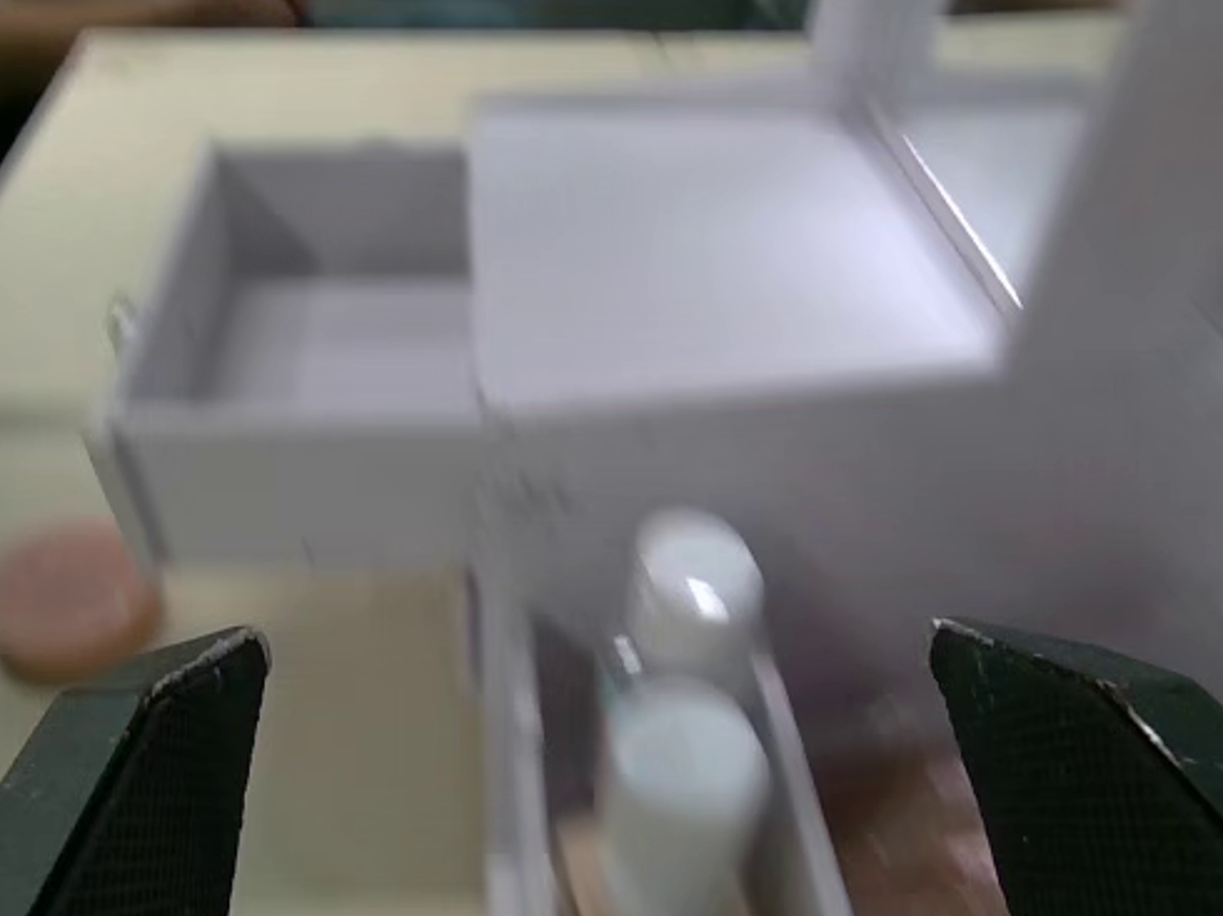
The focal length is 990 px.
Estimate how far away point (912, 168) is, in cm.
26.1
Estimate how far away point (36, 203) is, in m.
0.510
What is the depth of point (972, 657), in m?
0.097
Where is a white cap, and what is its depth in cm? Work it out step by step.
Pixel: (690, 772)
Edges: (600, 808), (756, 821)
Size in pixels = √((756 - 600)² + (821 - 808)²) = 157 px
Physical size ≈ 2.6 cm
Distance from the camera = focal length × physical size / size in pixels = 990 × 2.6 / 157 = 16.4 cm
